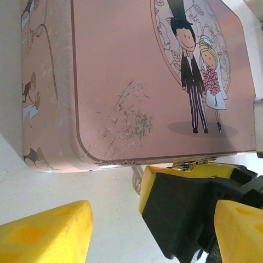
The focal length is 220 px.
> how far in front of the tool tip is the pink box at pixel 116,71, along the approach
Roughly is fine.
52 millimeters.
> Gripper vs the pink box at pixel 116,71 in the camera picture: move up or move down to point straight at it?
Up.
> In the photo, does the pink box at pixel 116,71 appear to the left of the hand? Return a boolean.
True
